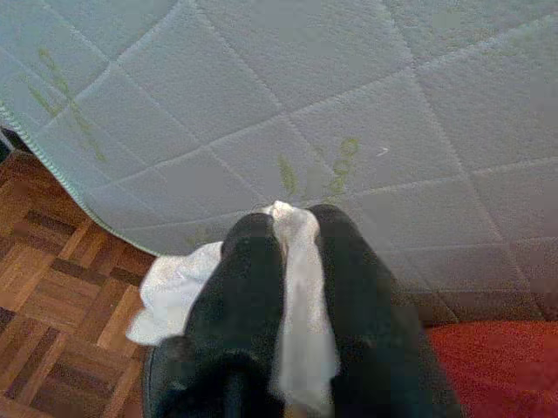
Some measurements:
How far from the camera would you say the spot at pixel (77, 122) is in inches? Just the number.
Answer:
16
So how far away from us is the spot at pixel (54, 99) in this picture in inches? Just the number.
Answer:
15
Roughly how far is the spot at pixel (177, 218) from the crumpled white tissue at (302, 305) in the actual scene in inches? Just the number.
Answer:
20
